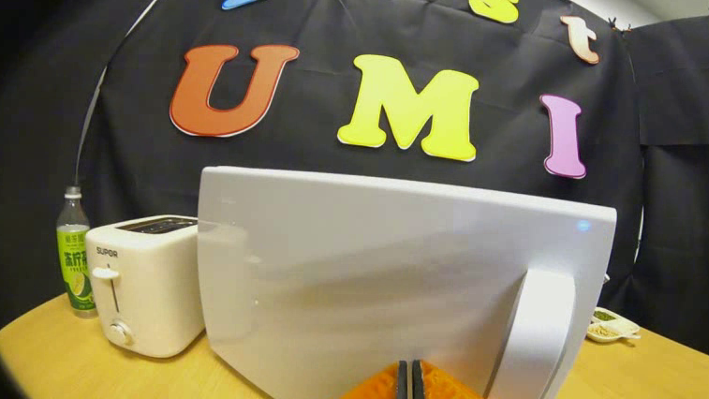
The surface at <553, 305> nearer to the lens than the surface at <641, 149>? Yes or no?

Yes

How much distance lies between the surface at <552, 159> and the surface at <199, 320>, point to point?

Around 87.0 cm.

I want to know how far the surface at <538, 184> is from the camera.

67.8 cm or so.

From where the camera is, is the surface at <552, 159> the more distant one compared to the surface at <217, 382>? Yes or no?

Yes

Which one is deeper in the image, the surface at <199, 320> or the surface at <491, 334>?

The more distant is the surface at <199, 320>.

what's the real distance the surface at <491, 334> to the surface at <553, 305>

Around 3.6 cm, point to point.

